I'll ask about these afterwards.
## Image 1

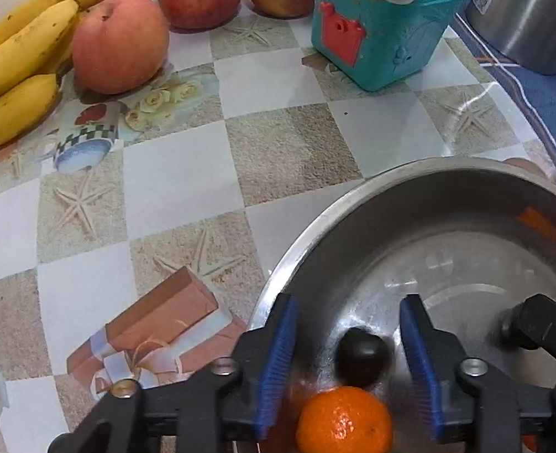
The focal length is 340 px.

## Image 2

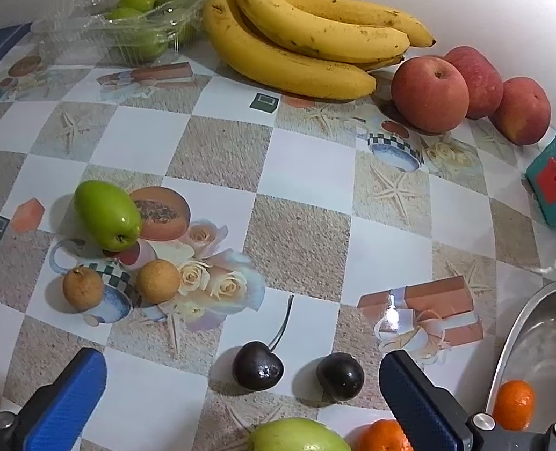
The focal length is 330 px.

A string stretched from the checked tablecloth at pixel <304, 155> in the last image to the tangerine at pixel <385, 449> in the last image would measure 20 cm.
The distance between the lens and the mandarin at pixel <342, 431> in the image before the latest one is 11 cm.
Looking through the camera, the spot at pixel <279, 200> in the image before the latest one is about 18 cm away.
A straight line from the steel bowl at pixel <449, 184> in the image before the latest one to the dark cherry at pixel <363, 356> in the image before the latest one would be 9 cm long.
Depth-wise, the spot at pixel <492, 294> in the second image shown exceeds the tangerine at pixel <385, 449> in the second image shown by 8 cm.
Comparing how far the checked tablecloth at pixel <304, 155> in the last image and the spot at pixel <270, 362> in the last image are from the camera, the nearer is the spot at pixel <270, 362> in the last image.
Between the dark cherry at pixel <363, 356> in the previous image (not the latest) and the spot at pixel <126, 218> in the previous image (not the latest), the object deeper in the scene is the spot at pixel <126, 218> in the previous image (not the latest).
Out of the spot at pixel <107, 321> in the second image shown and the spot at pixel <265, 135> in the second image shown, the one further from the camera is the spot at pixel <265, 135> in the second image shown.
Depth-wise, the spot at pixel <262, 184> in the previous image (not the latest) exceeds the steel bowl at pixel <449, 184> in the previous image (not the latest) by 3 cm.
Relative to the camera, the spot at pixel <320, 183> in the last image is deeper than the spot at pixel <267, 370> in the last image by 7 cm.
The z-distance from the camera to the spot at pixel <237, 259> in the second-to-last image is 17 cm.
